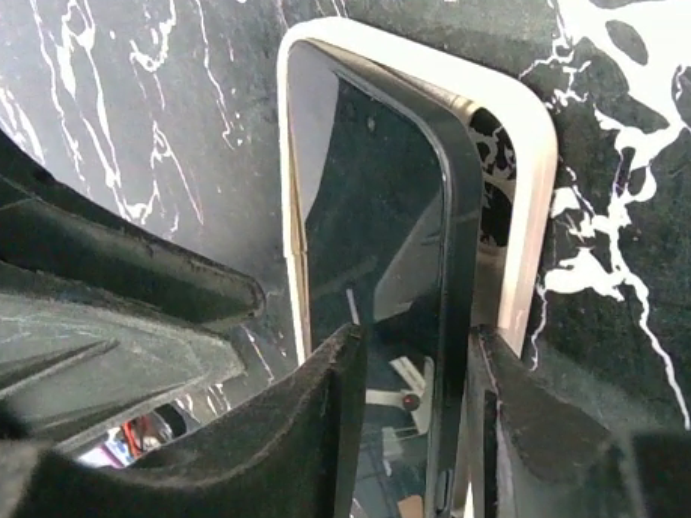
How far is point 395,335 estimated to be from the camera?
0.513 feet

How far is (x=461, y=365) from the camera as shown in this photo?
14.5 cm

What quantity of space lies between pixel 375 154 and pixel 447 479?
0.08 m

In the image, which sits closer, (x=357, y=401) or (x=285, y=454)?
(x=285, y=454)

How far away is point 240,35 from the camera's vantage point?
0.19 metres

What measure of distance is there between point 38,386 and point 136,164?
11.3cm

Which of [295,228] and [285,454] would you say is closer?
[285,454]

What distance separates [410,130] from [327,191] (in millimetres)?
42

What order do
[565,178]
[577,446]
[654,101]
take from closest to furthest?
1. [577,446]
2. [654,101]
3. [565,178]

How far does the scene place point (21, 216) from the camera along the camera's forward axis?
0.22 metres

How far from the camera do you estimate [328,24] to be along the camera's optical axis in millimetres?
158

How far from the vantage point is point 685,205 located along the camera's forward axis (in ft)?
0.36

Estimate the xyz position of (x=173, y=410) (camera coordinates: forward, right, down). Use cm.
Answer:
(41.2, -10.1, 9.1)

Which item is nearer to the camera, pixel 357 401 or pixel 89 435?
pixel 357 401

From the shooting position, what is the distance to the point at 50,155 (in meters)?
0.36

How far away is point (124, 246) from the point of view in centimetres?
21.9

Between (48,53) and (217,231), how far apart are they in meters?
0.12

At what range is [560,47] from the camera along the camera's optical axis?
0.12 m

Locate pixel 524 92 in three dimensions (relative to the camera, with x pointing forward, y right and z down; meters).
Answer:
(0.124, 0.035, -0.033)

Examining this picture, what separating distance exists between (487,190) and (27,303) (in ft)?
0.41

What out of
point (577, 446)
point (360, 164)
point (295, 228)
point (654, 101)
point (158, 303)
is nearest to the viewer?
point (577, 446)

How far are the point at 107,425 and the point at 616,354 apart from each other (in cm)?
14.7

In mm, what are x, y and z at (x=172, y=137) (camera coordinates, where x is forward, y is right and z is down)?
(251, -62, -44)
